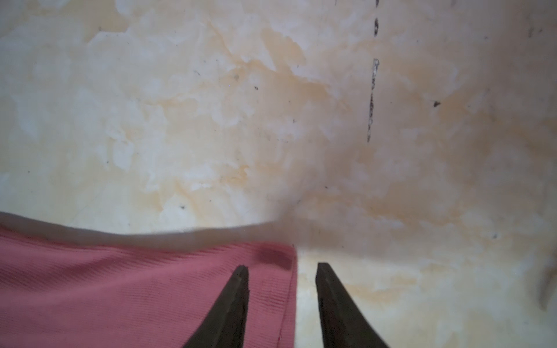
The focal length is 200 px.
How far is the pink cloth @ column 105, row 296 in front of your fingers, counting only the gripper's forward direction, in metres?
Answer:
0.020
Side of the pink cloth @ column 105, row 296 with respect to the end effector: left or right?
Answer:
left
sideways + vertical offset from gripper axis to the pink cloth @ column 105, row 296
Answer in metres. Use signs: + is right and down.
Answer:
-0.117, 0.041
